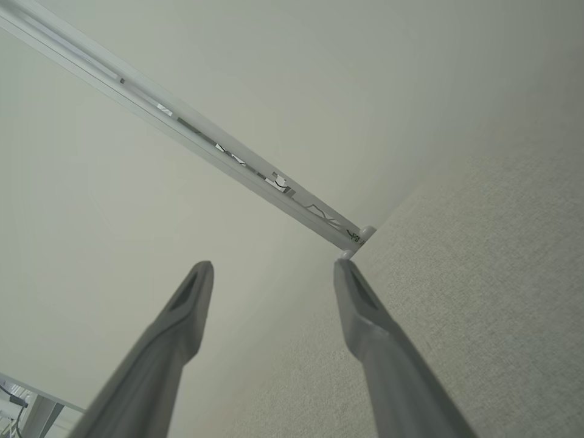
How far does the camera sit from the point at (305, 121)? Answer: Approximately 66.7 cm.
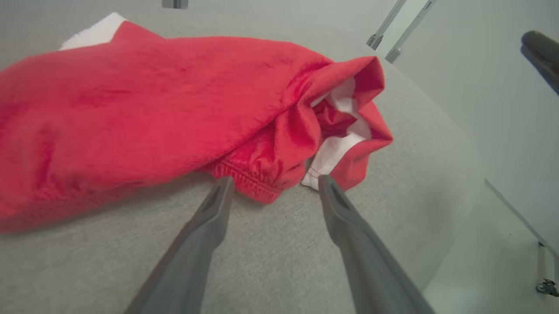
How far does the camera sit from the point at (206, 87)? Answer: Approximately 14.3 cm.
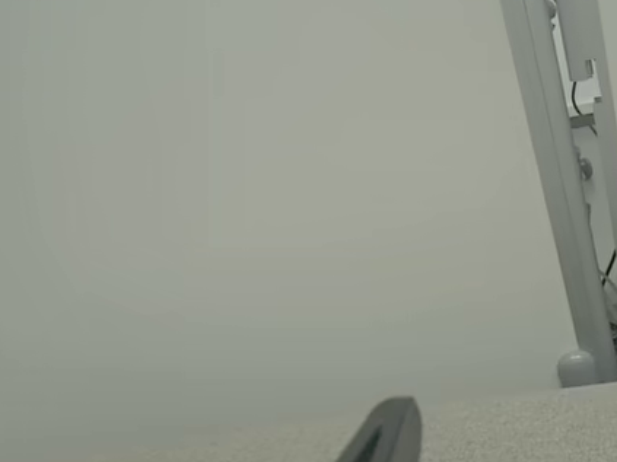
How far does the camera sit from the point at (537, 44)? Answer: Approximately 59.8 cm.
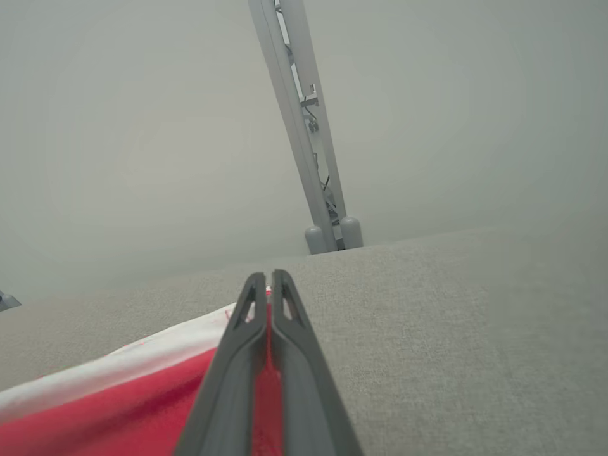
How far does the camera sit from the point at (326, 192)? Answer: Approximately 64.8 cm.
